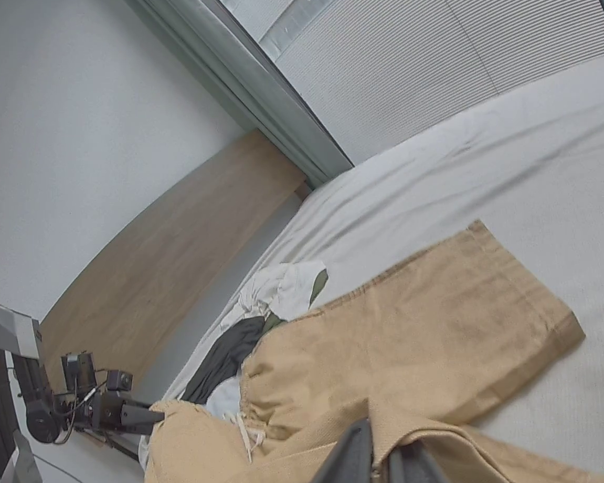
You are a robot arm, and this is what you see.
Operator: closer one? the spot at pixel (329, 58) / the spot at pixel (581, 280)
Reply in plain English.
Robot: I'd say the spot at pixel (581, 280).
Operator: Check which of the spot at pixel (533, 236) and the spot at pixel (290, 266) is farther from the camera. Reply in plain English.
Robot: The spot at pixel (290, 266) is further.
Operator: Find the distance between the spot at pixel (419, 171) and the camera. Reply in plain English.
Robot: Roughly 65.2 cm.
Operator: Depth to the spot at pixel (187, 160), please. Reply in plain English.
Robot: It's about 128.3 cm away.
